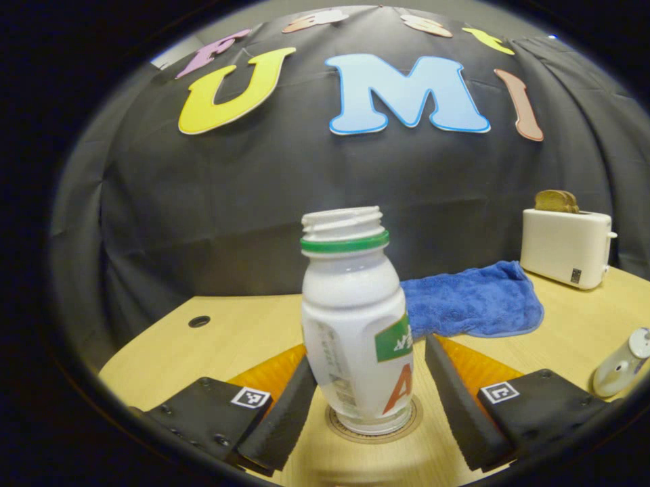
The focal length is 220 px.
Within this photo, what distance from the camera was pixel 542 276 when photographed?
11.86 inches

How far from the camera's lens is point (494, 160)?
0.358 metres

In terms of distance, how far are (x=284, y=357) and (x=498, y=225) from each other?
1.750ft

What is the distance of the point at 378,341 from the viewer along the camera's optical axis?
3.31 inches

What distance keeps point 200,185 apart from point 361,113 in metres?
0.403

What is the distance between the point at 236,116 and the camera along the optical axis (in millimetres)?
394

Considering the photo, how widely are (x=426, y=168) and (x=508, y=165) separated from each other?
242mm

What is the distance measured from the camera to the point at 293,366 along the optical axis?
10.8 cm

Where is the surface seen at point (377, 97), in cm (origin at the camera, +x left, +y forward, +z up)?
(-9.3, 35.8, 36.0)

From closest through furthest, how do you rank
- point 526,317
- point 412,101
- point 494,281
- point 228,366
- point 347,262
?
point 347,262
point 526,317
point 228,366
point 494,281
point 412,101

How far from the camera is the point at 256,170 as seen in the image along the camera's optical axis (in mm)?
419

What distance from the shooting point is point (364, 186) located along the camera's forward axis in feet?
1.333

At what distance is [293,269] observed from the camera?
46.8 cm

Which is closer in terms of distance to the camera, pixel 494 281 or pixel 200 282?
pixel 494 281

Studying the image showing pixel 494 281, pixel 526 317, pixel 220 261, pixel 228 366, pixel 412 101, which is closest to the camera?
pixel 526 317

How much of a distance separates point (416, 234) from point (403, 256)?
5.9 centimetres

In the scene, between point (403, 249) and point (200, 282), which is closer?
point (403, 249)

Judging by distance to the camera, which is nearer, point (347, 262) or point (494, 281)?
point (347, 262)

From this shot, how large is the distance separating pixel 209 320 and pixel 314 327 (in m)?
0.440

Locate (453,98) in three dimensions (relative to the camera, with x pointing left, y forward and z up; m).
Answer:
(-0.278, 0.334, 0.402)

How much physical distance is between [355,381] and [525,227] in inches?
21.18

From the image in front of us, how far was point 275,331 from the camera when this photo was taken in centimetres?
35.4

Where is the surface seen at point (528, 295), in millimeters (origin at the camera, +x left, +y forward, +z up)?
(-325, 225, -99)
